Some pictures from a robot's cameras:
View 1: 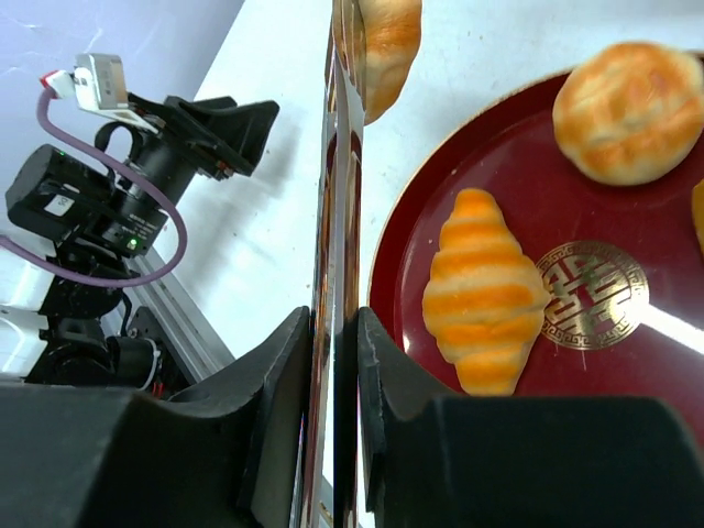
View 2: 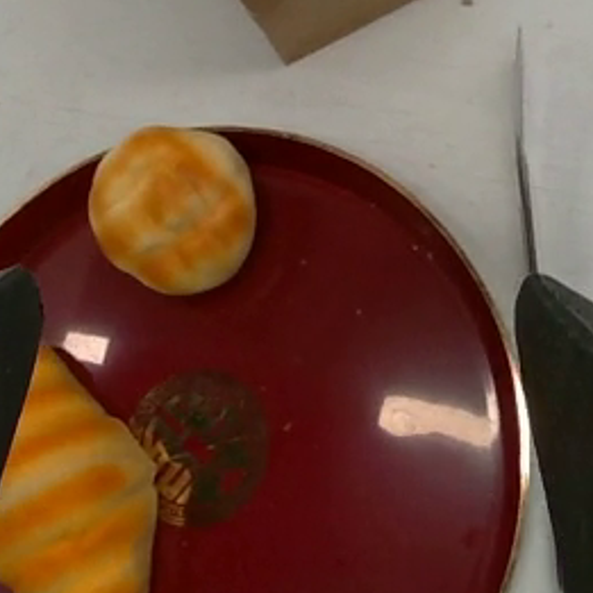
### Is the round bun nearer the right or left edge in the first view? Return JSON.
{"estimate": "right"}

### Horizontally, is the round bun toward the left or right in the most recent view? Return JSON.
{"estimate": "left"}

